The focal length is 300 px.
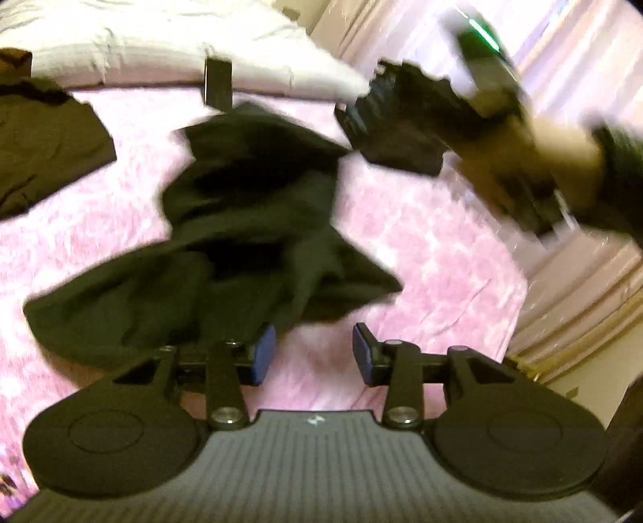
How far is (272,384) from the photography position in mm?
314

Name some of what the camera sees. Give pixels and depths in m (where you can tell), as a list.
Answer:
- dark garment (249, 225)
- pink bedspread (434, 258): 0.663 m

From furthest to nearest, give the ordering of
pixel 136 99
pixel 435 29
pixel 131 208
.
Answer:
pixel 435 29 → pixel 136 99 → pixel 131 208

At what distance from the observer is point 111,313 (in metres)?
0.227

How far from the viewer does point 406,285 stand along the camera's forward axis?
54.9 cm

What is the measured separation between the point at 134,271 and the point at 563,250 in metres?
1.777

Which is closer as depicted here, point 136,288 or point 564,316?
point 136,288

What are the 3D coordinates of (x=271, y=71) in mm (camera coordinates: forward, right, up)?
(786, -150, 600)

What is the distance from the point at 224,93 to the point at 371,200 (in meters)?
0.479

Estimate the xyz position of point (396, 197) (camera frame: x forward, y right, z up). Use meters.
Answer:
(0.767, 0.203, 0.180)

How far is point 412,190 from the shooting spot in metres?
0.850

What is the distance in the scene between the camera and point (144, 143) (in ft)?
1.472

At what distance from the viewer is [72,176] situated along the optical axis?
322 millimetres

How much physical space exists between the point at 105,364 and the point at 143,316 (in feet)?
0.197

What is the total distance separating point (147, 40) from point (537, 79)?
184.8 cm

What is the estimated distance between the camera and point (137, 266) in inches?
9.53

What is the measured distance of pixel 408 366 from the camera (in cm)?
8.8

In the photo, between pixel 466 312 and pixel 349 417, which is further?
pixel 466 312
